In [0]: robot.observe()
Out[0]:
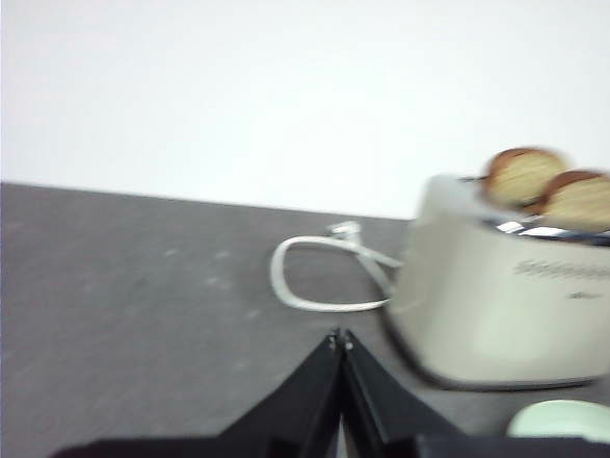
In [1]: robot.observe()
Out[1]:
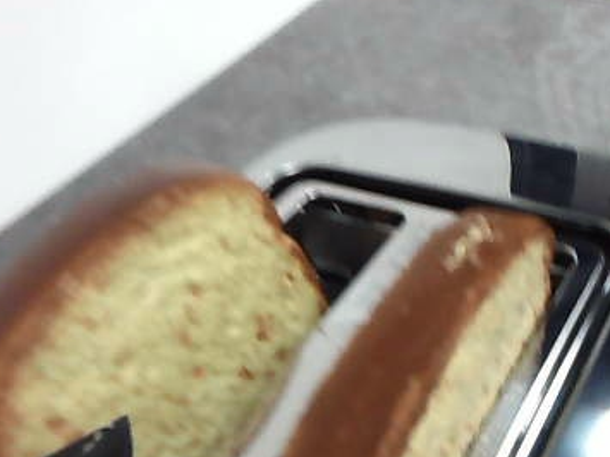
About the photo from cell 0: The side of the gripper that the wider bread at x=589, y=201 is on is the right.
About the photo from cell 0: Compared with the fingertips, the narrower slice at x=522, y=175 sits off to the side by 7.4 in right.
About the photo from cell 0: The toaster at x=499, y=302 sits 12.4 in from the gripper's fingertips.
